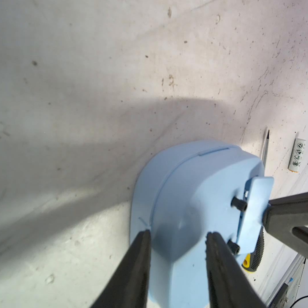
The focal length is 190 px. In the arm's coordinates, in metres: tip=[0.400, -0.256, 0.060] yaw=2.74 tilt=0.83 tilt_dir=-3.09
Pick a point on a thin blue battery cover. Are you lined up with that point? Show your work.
Thin blue battery cover: at (255, 208)
Where the gripper would land, going straight down: (181, 242)
Offset right in the image ≈ 0.059 m
Offset up in the image ≈ -0.001 m
Image right, in the arm's axes = (cos(yaw), sin(yaw)) = (cos(2.74), sin(2.74)) = (-0.920, 0.391)
Image up, in the arm's axes = (-sin(yaw), cos(yaw)) = (-0.391, -0.920)
Move = offset right × image right + offset up × image up = 0.059 × (-0.920, 0.391) + (-0.001) × (-0.391, -0.920) = (-0.054, 0.024) m
Goal = tip + move = (0.400, -0.256) + (-0.054, 0.024) = (0.346, -0.232) m
Length of the move = √((-0.054)² + 0.024²) = 0.059 m
Lined up (within 0.02 m)? 0.059 ≥ 0.02, so no
